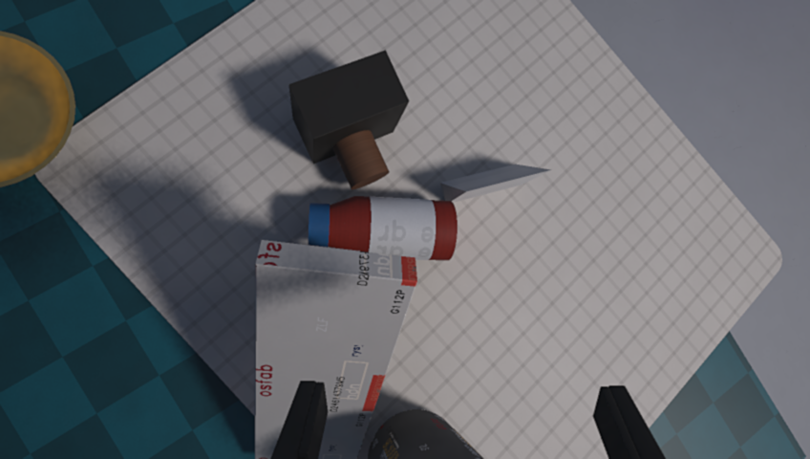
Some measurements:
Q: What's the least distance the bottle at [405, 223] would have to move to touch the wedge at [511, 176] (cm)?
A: 0.4
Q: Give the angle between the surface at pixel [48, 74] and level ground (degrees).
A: 48
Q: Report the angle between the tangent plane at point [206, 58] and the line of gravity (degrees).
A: 90
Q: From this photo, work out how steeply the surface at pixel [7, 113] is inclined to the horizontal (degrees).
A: 0
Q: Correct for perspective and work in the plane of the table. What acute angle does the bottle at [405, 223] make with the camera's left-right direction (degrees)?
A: 1
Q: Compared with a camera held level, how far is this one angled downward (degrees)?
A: 77
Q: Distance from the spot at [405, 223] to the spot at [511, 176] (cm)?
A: 8.4
